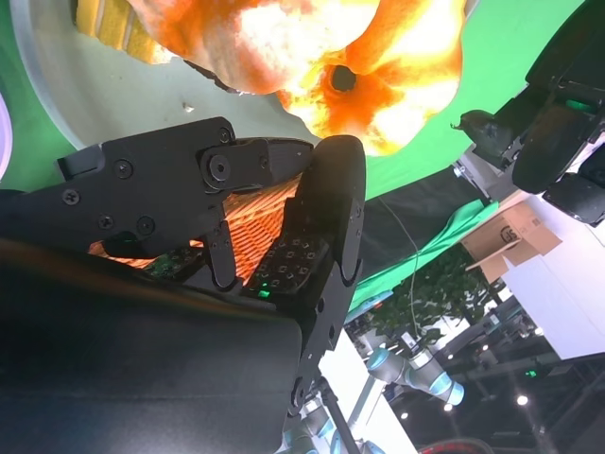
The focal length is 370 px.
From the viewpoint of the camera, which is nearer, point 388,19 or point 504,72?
point 388,19

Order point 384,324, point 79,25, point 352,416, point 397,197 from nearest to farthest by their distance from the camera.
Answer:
point 79,25 → point 397,197 → point 352,416 → point 384,324

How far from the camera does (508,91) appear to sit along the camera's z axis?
1.981ft

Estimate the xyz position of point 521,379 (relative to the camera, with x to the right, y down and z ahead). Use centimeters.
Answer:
(297.3, 213.2, 503.7)

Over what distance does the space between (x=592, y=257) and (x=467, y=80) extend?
207.6 centimetres

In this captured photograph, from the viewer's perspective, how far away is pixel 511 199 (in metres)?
1.88

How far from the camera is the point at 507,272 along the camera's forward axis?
2.51 metres

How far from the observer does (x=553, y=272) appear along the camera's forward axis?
223.1cm

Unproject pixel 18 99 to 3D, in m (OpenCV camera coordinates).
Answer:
(-0.152, -0.067, 0.192)

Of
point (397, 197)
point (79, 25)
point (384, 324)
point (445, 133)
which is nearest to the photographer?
point (79, 25)

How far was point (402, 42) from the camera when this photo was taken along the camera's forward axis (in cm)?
17.1

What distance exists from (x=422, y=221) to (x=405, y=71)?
98.4 cm

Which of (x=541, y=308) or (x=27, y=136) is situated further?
(x=541, y=308)

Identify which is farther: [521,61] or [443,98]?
[521,61]

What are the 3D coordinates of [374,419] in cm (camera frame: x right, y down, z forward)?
(35.1, 100.1, 188.7)

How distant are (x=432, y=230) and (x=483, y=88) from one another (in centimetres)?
62.7

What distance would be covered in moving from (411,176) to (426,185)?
475 millimetres

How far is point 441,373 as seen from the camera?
1.17 m

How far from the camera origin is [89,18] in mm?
149

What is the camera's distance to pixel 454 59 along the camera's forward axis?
18.1 cm

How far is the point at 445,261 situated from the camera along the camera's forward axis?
14.767 feet

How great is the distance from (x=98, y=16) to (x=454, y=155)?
71.9cm

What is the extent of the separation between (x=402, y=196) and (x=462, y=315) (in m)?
3.84
